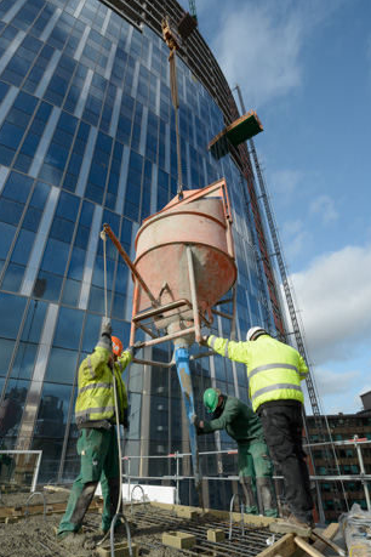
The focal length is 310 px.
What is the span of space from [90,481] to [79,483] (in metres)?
0.11

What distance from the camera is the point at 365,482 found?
4326mm

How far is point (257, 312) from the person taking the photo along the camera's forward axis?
2621 cm

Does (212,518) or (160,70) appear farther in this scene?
(160,70)

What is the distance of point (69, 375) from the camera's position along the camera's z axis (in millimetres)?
12318

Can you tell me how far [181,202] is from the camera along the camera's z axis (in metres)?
5.97

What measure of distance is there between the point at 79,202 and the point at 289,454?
50.3 ft

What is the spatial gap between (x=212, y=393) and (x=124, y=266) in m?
11.9

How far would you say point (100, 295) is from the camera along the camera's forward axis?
14.7m

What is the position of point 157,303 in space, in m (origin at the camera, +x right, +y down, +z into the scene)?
(-0.52, 0.46, 5.61)

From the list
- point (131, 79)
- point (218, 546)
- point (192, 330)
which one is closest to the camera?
point (218, 546)

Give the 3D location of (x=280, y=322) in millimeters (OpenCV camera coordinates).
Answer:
(9710, 4501, 32300)

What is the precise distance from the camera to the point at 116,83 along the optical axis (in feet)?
70.1

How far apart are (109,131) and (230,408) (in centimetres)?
1870

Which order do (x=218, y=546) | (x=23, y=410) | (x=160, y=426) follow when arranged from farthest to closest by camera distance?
(x=160, y=426) → (x=23, y=410) → (x=218, y=546)

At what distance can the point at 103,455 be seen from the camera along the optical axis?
333 centimetres

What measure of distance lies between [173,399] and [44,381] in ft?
20.2

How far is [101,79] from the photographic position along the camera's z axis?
20400mm

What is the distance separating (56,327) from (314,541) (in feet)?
39.1

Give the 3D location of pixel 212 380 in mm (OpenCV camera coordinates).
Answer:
(1480, 5610, 17179)

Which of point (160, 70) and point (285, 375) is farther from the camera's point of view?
point (160, 70)

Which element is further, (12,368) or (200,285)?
(12,368)

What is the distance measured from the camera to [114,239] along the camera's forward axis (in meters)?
5.14
